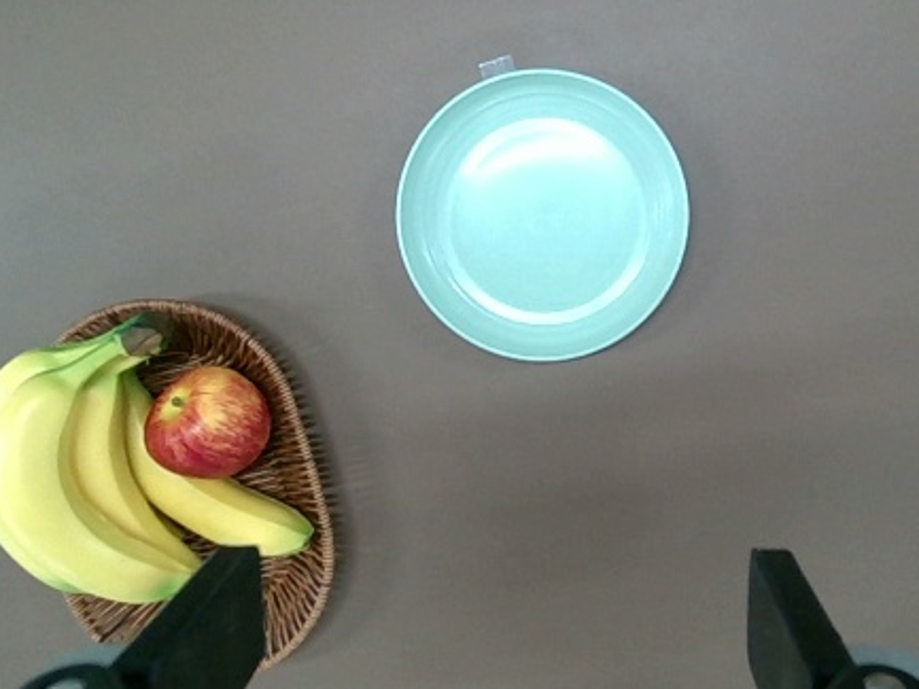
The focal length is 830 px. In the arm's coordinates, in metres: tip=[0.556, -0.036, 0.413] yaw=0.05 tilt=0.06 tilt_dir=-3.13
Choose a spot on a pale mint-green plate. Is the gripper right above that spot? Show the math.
Pale mint-green plate: pixel (542, 187)
Going straight down, the gripper lands at: (585, 293)
Gap right in the image ≈ -0.028 m
Gap up in the image ≈ 0.074 m
Image right, in the arm's axes = (cos(yaw), sin(yaw)) = (cos(0.05), sin(0.05)) = (0.999, 0.050)
Image up, in the arm's axes = (-sin(yaw), cos(yaw)) = (-0.050, 0.999)
Move = gap right * image right + gap up * image up = -0.028 * (0.999, 0.050) + 0.074 * (-0.050, 0.999) = (-0.032, 0.073) m
New position = tip + move = (0.556, -0.036) + (-0.032, 0.073) = (0.524, 0.037) m
Distance to move = sqrt((-0.032)^2 + 0.073^2) = 0.080 m
Lined up (within 0.02 m)? 0.080 >= 0.02, so no
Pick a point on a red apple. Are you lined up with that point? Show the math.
Red apple: pixel (206, 431)
Going straight down, the gripper lands at: (585, 293)
Gap right in the image ≈ -0.243 m
Gap up in the image ≈ -0.078 m
Image right, in the arm's axes = (cos(yaw), sin(yaw)) = (cos(0.05), sin(0.05)) = (0.999, 0.050)
Image up, in the arm's axes = (-sin(yaw), cos(yaw)) = (-0.050, 0.999)
Move = gap right * image right + gap up * image up = -0.243 * (0.999, 0.050) + (-0.078) * (-0.050, 0.999) = (-0.239, -0.090) m
New position = tip + move = (0.556, -0.036) + (-0.239, -0.090) = (0.317, -0.126) m
Distance to move = sqrt((-0.239)^2 + (-0.090)^2) = 0.255 m
Lined up (within 0.02 m)? 0.255 >= 0.02, so no
